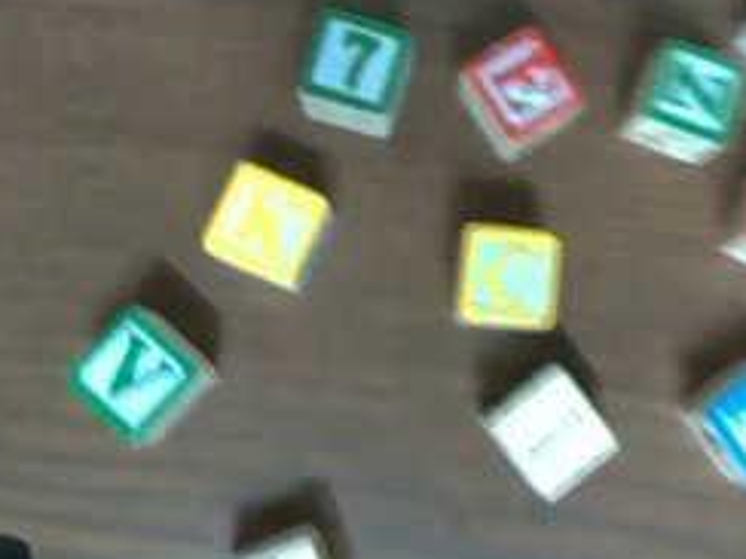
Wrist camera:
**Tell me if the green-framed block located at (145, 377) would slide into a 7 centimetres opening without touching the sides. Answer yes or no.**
Yes

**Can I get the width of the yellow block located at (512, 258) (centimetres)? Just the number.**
3.1

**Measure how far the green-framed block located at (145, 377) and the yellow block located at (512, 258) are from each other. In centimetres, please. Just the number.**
11.8

